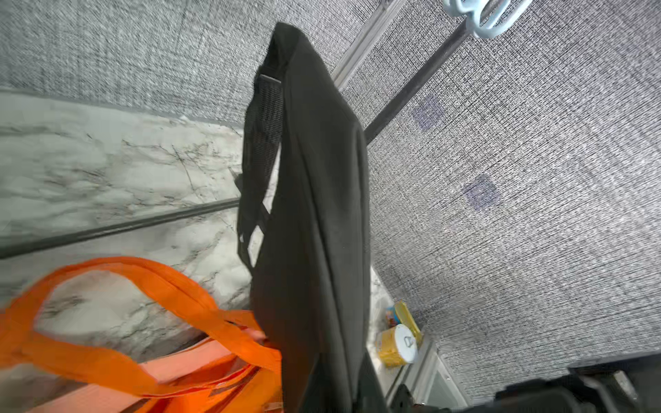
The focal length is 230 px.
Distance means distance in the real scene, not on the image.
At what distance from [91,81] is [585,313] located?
1.033m

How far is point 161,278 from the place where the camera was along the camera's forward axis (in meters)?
0.316

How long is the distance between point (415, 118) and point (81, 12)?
0.638 meters

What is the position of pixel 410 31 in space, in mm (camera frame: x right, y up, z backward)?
(182, 418, -575)

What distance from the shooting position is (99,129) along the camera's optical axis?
0.377 metres

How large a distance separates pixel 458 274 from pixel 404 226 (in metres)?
0.180

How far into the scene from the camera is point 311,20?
523 mm

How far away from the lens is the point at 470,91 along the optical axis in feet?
1.759

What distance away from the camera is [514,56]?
0.486 meters

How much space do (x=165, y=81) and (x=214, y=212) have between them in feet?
0.874

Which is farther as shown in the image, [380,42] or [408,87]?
[380,42]

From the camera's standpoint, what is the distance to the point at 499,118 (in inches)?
20.29

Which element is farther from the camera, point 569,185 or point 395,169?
point 395,169

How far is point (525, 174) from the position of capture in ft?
1.658

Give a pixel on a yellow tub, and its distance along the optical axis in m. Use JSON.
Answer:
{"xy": [397, 347], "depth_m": 0.490}

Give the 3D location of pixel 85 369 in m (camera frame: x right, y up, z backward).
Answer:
(-0.244, -0.143, -0.223)

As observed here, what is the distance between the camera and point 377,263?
2.434 ft

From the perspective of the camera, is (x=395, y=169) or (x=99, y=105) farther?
(x=395, y=169)
